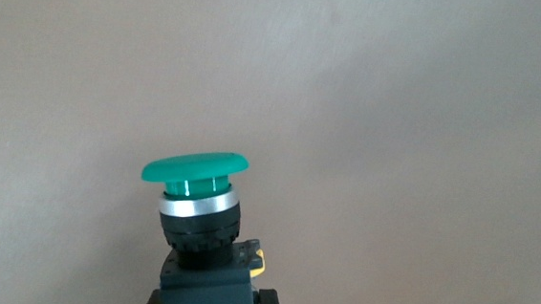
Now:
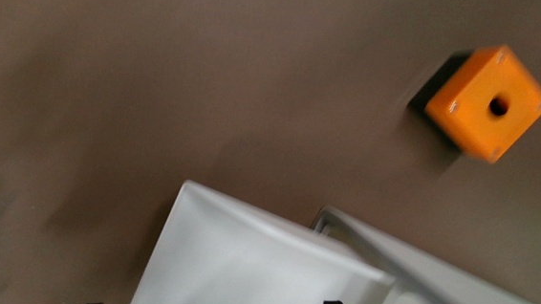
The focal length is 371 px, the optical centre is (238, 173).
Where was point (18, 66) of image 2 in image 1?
out of view
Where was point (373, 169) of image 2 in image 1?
out of view
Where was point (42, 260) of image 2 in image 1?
out of view
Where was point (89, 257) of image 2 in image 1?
out of view
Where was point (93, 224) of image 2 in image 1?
out of view
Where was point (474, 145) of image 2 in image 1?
out of view
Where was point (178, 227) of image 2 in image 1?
out of view
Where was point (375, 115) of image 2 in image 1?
out of view
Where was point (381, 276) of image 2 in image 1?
out of view
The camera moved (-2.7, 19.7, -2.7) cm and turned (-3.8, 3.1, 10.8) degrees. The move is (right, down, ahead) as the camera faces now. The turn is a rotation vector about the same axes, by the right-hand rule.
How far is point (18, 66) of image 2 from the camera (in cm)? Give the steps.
Match in image 1: out of view, so can't triangulate
Estimated depth ≈ 32.8 cm
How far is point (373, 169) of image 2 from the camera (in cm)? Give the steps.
Match in image 1: out of view, so can't triangulate
Estimated depth ≈ 39.7 cm
